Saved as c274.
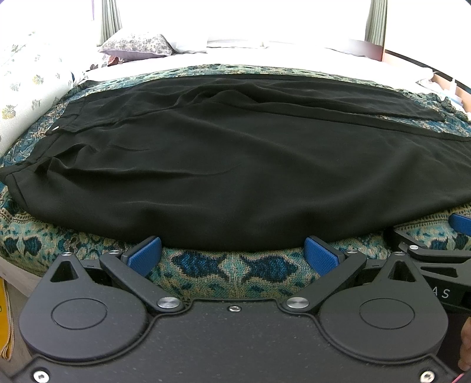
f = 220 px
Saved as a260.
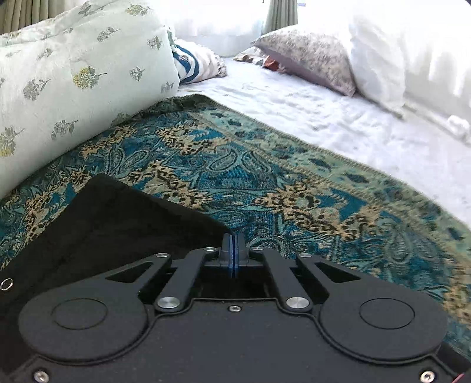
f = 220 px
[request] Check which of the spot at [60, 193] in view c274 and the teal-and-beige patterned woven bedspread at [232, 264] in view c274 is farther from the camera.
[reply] the spot at [60, 193] in view c274
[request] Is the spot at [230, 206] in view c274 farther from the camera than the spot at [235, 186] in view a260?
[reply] no
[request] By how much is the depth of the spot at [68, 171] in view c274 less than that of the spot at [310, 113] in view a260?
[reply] 23.6 centimetres
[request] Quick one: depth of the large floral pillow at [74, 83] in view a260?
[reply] 24.6 centimetres
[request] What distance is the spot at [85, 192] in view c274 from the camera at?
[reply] 17.5 centimetres
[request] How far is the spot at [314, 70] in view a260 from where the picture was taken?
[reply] 63.8 centimetres
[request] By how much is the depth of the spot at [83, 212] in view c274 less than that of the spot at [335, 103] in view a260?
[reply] 35.2 centimetres
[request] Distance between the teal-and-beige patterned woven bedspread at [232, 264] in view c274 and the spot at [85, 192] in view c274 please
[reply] 15.3 centimetres
